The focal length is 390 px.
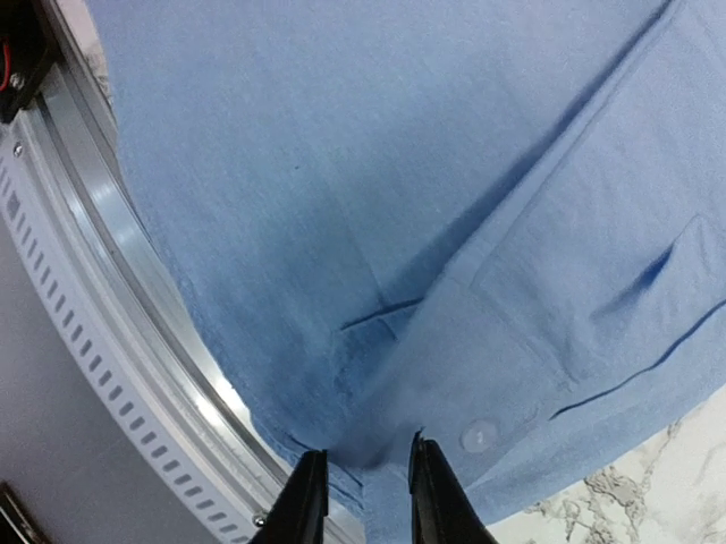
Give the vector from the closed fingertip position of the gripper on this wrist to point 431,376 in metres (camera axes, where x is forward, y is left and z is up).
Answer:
(0.042, -0.027, 0.013)

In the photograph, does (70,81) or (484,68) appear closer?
(484,68)

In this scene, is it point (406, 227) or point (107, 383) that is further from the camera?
point (107, 383)

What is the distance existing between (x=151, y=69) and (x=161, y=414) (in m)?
0.179

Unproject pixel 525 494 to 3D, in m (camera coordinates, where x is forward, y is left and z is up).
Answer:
(0.135, -0.072, -0.095)

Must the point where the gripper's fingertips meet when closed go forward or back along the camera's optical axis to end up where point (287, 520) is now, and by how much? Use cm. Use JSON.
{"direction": "back", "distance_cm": 3.1}

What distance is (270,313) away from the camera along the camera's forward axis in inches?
6.03

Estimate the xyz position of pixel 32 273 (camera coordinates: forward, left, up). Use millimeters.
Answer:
(197, 211, -3)

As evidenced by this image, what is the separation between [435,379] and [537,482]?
68 millimetres

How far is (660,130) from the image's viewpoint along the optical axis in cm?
11.1

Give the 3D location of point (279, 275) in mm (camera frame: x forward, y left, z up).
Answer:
(151, 29, -3)

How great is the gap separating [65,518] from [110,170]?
34.3 cm

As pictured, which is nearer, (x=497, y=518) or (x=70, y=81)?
(x=497, y=518)

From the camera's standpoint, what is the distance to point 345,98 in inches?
5.37

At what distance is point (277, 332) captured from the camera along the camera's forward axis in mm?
153

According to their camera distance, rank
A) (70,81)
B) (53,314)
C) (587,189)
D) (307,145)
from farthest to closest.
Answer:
1. (53,314)
2. (70,81)
3. (307,145)
4. (587,189)

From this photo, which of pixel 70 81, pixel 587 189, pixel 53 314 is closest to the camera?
pixel 587 189

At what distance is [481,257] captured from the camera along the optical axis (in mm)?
132

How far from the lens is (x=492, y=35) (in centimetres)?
12.1

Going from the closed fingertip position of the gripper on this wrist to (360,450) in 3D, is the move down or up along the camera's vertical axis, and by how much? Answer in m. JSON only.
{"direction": "down", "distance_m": 0.022}

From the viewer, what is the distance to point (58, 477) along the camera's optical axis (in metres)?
0.237

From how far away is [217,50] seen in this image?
0.145m

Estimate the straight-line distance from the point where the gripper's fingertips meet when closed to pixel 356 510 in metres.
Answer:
0.091

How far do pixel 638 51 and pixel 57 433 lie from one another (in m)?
0.416

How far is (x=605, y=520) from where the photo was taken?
14.4 centimetres

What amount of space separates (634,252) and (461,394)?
0.085 meters

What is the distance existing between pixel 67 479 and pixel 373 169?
34.0cm
